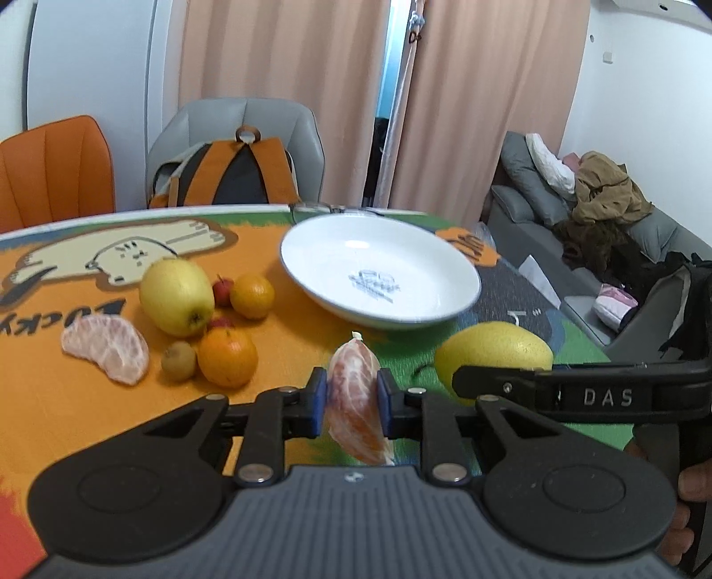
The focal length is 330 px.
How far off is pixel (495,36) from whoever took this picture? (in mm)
1303 millimeters
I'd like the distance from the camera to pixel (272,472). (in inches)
2.4 inches
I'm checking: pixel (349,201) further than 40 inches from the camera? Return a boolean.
True
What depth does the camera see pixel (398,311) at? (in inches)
12.5 inches
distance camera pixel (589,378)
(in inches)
3.9 inches
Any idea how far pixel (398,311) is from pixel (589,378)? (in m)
0.222 meters
